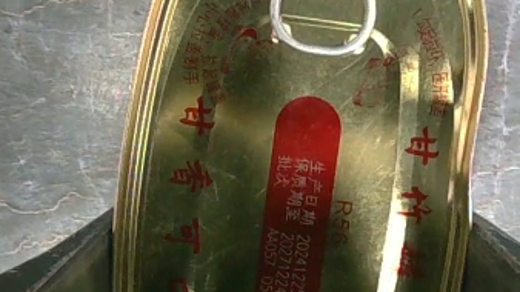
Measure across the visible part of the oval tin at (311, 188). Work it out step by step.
Physical size: about 7.0 cm
Edges: (122, 169), (468, 204)
Apparent size = sqrt((468 - 122)^2 + (204 - 169)^2) = 348 px
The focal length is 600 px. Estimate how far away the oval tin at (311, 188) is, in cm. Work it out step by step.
Depth = focal length * physical size / apparent size = 600 * 7.0 / 348 = 12.1 cm
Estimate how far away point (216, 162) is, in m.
0.121
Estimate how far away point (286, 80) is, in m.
0.119
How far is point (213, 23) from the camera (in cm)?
11.8
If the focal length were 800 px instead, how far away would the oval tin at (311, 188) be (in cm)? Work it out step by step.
Depth = focal length * physical size / apparent size = 800 * 7.0 / 348 = 16.1 cm
